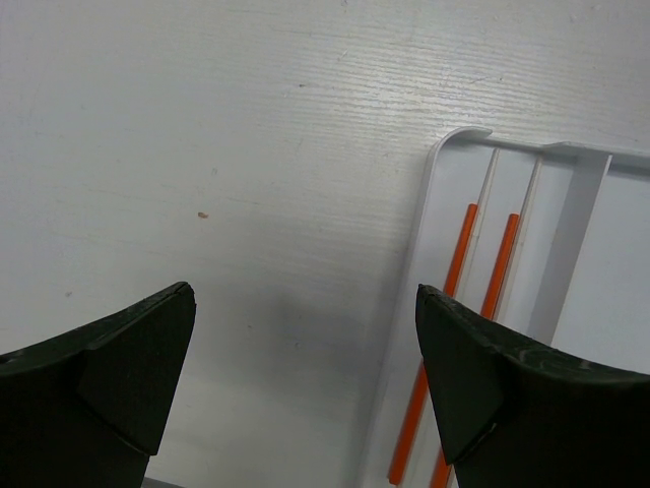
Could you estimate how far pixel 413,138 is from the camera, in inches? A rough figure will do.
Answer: 9 inches or so.
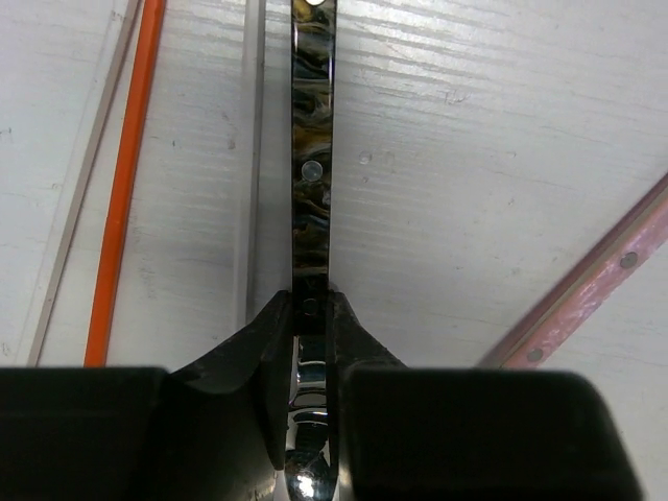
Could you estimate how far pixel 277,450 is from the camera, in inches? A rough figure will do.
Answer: 4 inches or so.
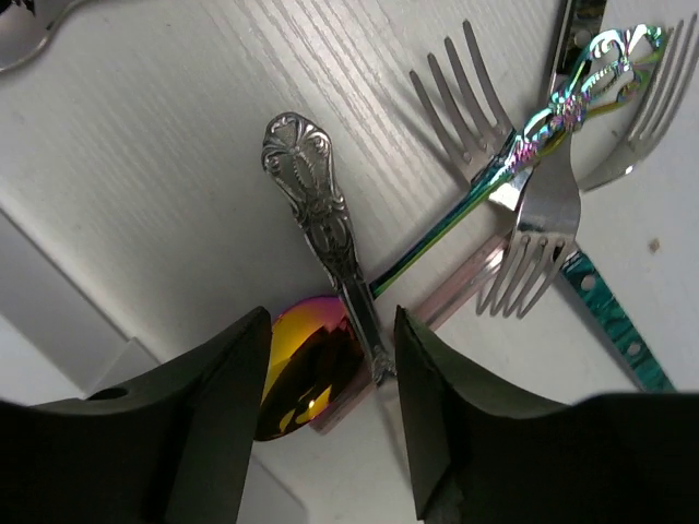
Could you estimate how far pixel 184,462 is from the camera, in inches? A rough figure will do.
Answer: 3 inches or so.
